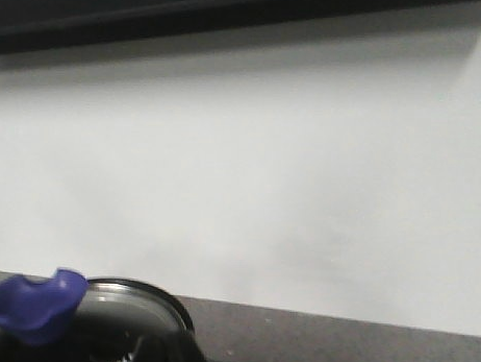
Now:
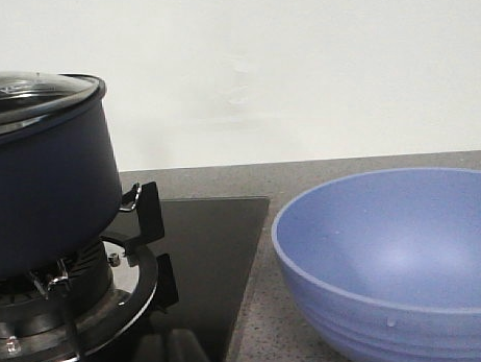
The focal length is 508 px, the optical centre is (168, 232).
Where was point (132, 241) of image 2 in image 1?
out of view
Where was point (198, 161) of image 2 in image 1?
[280, 302]
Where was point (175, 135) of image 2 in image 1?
[258, 275]
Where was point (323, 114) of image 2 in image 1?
[427, 282]
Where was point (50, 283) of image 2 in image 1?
out of view
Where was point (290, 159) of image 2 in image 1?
[385, 317]
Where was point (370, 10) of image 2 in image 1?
out of view
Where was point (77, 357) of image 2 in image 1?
out of view
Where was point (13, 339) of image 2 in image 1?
out of view
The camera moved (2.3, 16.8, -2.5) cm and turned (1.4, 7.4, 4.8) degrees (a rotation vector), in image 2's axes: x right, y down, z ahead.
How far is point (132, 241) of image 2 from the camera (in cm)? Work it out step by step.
In image 1: out of view, so can't triangulate
Depth ≈ 40.5 cm
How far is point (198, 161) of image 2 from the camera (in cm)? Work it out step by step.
In image 1: (280, 302)
Lens distortion: small
Corrected for the turn = (280, 302) rotated by (-1.4, -7.4, -4.8) degrees = (219, 306)
Shift in y = 306 - 161 = 145 px
Pixels from centre = 306 - 232 = 74 px
Depth = (focal length × move down - pixels from centre × move ahead) / shift = (508 × 16.8 - 74 × (-2.5)) / 145 = (8534.4 - (-185)) / 145 = 8719.4 / 145 = 60.1 cm
